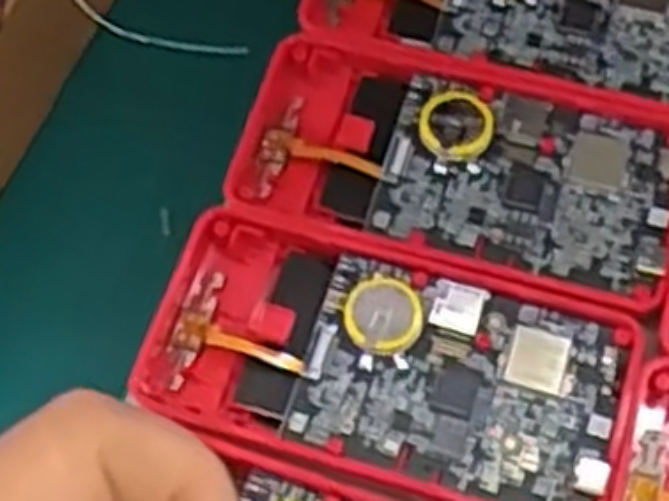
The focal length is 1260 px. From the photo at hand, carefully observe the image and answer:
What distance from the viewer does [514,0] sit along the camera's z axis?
1.247ft

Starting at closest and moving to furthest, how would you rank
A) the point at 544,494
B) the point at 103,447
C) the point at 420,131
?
the point at 103,447
the point at 544,494
the point at 420,131

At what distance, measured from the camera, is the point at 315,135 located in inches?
14.44

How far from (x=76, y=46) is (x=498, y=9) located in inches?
5.57

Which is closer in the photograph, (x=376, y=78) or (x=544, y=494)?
(x=544, y=494)

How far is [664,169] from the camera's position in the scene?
35.0 cm

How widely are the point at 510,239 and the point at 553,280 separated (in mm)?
17

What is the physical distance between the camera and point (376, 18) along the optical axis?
1.263ft

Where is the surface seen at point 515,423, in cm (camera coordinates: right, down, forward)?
(4.6, 4.4, 31.6)

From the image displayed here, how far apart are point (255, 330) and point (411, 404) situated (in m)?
0.046

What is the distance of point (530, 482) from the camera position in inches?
12.19

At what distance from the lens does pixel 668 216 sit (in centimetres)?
34.3

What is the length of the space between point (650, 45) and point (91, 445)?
23.6cm

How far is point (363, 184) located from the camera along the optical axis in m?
0.354

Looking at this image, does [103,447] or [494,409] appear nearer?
[103,447]

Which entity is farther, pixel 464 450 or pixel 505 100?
pixel 505 100

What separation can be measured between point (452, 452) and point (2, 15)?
0.609 feet

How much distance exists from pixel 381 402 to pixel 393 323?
0.070 ft

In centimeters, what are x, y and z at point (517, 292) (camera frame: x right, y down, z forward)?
(4.9, 1.1, 33.2)

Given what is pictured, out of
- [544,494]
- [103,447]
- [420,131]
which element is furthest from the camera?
[420,131]

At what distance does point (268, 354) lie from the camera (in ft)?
1.075

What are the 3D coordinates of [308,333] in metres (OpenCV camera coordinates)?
(-0.007, 0.022, 0.328)

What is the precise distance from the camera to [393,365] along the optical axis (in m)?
0.323
